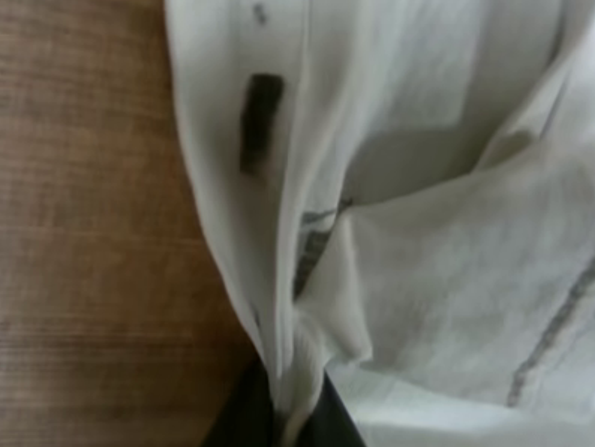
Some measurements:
The distance from the camera to the spot at (327, 386) is 8.1 cm.
The distance separating the spot at (327, 386) and the spot at (355, 56) is roughly 5.4 cm.
The spot at (72, 135) sits 7.1 cm from the camera.
The z-distance from the camera to the spot at (83, 288) is 8.1 cm.
The depth at the spot at (45, 150) is 7.1 cm.
